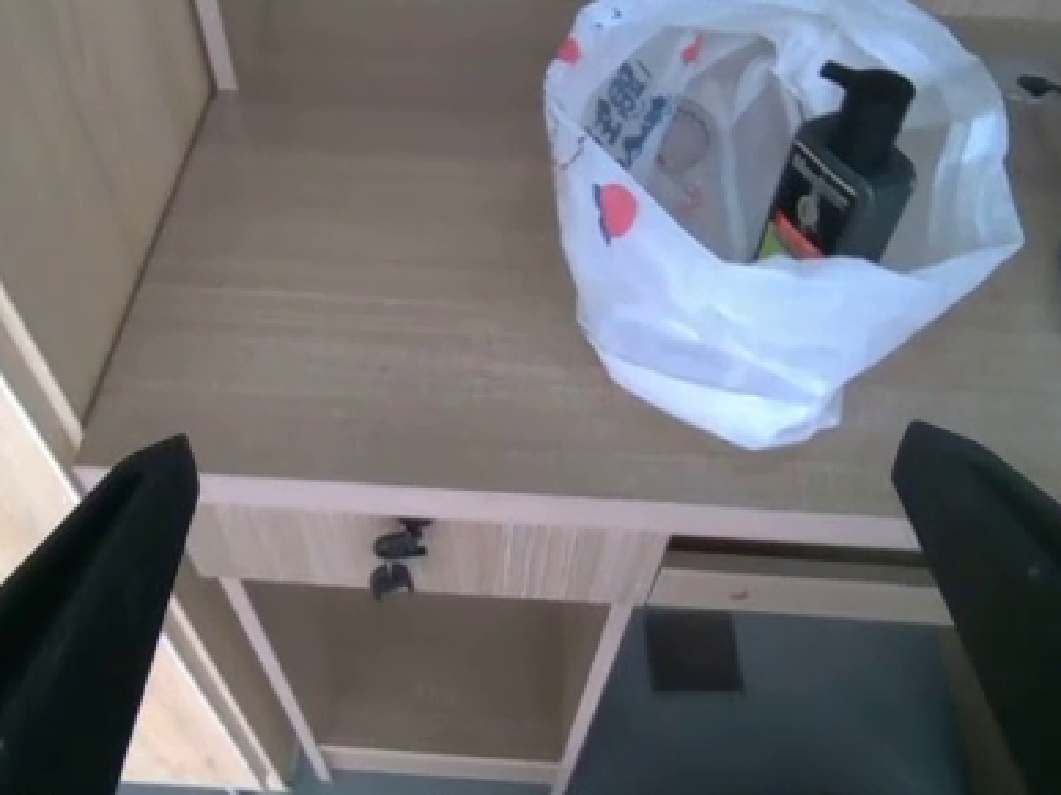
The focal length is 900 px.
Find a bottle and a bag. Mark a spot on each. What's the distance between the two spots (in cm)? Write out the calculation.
Bottle: at (845, 190), depth ≈ 45.3 cm
Bag: at (736, 335), depth ≈ 43.1 cm
Offset in the image plane ≈ 10.0 cm
Depth offset = 45.3 − 43.1 = 2.2 cm
Distance = √(offset in the image plane² + depth offset²) = √(10.0² + 2.2²) = 10.2 cm
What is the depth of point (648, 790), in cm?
107.8
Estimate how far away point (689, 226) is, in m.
0.549
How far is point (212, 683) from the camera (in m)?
0.759
